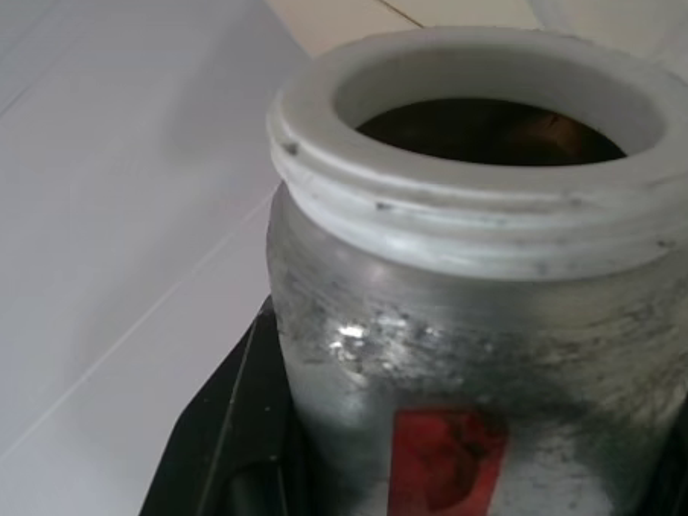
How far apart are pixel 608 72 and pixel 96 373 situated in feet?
2.718

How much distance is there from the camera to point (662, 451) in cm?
6.2

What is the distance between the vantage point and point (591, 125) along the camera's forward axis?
6.2 cm

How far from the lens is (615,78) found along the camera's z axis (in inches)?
2.30

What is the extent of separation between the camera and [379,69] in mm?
62

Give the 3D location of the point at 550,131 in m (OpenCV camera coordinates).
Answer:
(0.023, -0.014, 0.065)

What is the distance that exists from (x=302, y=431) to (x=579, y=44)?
5.1 centimetres

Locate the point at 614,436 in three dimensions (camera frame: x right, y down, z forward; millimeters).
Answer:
(26, 17, 55)

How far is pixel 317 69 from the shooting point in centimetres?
6.1

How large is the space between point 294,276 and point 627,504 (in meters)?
0.043

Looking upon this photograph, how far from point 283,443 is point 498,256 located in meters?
0.029

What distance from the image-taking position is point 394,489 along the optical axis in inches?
2.30

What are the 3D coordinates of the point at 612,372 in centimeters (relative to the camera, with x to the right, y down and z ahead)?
(2.4, 1.0, 5.2)

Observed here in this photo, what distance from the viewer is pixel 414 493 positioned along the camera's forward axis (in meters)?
0.058

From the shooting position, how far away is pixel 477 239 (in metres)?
0.048

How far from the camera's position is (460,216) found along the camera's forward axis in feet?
0.156

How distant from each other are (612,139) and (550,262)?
2.0 centimetres
